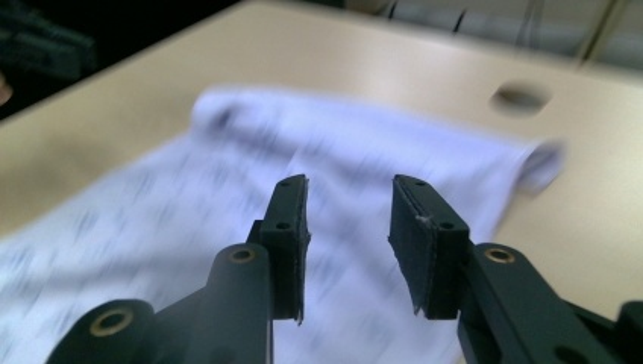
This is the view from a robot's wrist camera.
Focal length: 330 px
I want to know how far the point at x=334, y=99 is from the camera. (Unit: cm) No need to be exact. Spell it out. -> Thirty-nine centimetres.
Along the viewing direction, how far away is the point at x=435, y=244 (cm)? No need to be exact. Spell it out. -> Seven centimetres.
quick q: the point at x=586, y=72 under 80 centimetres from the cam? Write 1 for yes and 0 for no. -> 1
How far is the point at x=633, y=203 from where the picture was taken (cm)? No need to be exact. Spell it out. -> Twenty-four centimetres.
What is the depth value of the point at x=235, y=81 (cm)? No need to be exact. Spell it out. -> Forty-five centimetres.
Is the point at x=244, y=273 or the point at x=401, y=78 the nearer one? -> The point at x=244, y=273.
